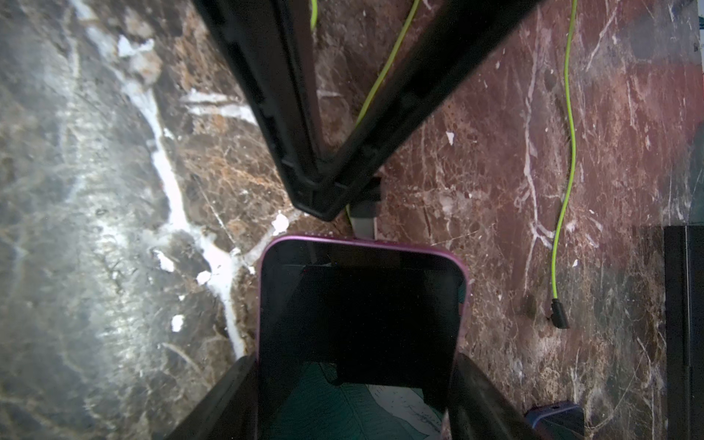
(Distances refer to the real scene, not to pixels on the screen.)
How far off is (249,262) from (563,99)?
0.271 meters

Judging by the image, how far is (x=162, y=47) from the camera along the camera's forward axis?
10.3cm

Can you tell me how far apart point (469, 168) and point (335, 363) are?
142 millimetres

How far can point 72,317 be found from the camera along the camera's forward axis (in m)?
0.089

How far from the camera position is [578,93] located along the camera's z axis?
0.222 metres

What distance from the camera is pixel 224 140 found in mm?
111

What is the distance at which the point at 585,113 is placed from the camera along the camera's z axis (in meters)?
0.226

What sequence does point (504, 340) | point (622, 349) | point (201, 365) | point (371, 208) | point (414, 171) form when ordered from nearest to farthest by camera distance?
point (371, 208) < point (201, 365) < point (414, 171) < point (504, 340) < point (622, 349)

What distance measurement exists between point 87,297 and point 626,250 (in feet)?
1.343

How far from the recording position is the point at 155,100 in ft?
0.333

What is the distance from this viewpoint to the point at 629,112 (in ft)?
0.847

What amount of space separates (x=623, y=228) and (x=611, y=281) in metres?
0.053

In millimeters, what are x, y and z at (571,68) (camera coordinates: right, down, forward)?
(189, -121, 219)

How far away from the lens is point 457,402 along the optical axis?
6.8cm

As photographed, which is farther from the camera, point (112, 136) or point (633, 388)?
point (633, 388)

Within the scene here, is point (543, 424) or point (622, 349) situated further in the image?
point (622, 349)

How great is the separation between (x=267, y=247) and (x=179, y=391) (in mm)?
76

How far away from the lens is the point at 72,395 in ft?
0.291

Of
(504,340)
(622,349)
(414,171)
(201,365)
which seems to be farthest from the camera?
(622,349)

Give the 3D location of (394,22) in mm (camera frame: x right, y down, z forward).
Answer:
(24, -107, 148)

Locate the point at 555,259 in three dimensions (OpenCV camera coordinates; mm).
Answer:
(168, 31, 206)

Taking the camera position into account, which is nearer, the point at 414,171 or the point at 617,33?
the point at 414,171

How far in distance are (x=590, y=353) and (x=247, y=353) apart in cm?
29.3
